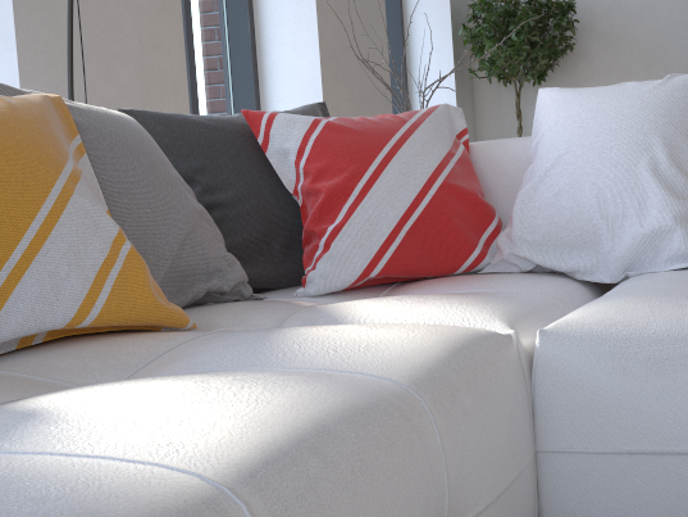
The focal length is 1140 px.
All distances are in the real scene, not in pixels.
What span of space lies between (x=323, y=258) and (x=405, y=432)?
1.12m

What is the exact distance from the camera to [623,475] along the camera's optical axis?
155 centimetres

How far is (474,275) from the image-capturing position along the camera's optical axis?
2291 mm

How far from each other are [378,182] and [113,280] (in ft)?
2.59

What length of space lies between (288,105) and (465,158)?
10.9 feet

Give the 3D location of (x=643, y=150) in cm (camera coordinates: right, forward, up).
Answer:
(57, 214, 21)

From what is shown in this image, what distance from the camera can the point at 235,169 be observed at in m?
2.40

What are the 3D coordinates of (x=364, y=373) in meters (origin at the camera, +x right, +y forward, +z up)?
(0.02, 1.24, -0.13)

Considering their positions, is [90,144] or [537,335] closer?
[537,335]

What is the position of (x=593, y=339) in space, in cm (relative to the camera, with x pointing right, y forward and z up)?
(35, 158, -11)

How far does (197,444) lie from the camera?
36.1 inches

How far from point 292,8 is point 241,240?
3.52m

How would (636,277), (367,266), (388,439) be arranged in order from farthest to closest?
(367,266) > (636,277) > (388,439)

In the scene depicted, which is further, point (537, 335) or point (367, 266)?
point (367, 266)

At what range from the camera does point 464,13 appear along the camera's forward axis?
8.01 meters

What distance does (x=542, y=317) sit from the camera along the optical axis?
71.1 inches

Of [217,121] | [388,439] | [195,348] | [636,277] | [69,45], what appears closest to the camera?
[388,439]

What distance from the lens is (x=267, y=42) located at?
5708mm

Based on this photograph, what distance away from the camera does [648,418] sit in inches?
60.4

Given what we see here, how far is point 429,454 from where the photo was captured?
1.18m

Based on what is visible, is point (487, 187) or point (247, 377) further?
point (487, 187)

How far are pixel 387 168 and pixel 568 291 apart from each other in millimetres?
462

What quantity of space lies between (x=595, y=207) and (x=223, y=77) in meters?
3.75
